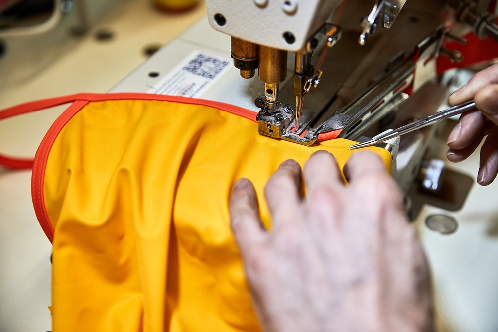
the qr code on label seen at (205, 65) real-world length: 3.1 cm
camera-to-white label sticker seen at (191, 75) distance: 49.4 cm
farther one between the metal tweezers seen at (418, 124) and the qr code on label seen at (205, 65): the qr code on label
